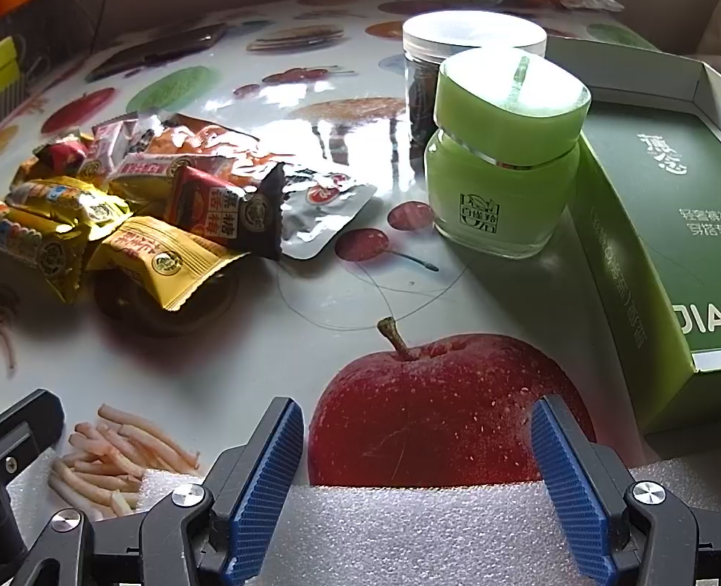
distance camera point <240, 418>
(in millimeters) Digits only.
130
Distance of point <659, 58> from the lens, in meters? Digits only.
0.225
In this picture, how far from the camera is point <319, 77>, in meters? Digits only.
0.294
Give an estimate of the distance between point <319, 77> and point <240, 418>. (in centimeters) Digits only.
25.2
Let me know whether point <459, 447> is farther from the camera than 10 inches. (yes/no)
no
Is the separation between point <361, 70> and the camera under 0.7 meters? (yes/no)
yes
